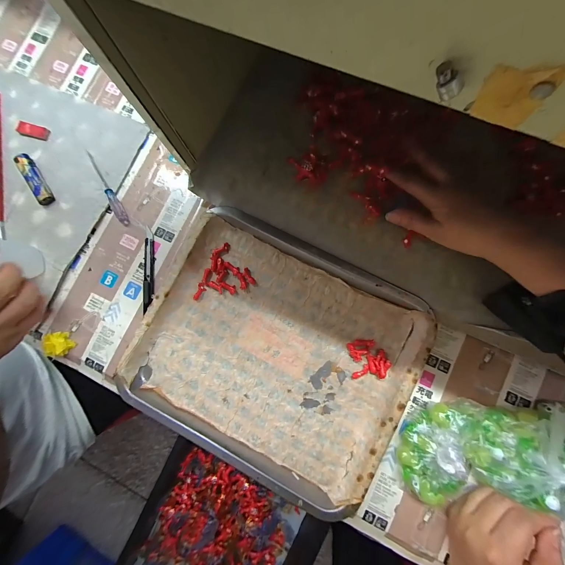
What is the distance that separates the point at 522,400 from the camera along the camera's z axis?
288mm

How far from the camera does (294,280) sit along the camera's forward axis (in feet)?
1.027

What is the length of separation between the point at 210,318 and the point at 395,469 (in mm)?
282

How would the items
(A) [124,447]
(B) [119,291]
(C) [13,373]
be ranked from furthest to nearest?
(A) [124,447] > (C) [13,373] > (B) [119,291]

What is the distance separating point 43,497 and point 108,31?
1548mm

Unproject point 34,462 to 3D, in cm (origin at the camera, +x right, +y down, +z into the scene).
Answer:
(-43.8, 31.7, 43.4)

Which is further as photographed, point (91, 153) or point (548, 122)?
point (91, 153)

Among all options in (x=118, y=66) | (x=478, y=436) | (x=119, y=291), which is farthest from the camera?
(x=119, y=291)

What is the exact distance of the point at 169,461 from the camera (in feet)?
1.507

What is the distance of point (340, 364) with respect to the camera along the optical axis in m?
0.299

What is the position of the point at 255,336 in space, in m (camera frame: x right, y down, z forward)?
(-0.034, 0.067, 0.307)

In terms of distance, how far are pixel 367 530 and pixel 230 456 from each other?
177 millimetres

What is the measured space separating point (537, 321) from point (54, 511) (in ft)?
5.356

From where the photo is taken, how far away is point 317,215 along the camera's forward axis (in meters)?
0.306

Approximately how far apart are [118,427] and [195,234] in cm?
100.5

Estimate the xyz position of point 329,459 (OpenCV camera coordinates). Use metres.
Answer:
(0.054, 0.206, 0.286)

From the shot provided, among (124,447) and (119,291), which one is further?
(124,447)

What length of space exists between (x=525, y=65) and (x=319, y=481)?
0.364m

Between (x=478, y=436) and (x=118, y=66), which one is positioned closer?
(x=118, y=66)

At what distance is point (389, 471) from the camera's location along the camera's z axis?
28.3 cm

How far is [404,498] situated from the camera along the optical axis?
279 millimetres

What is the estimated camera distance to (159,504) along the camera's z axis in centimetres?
47.2

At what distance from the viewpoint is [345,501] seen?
0.263 metres
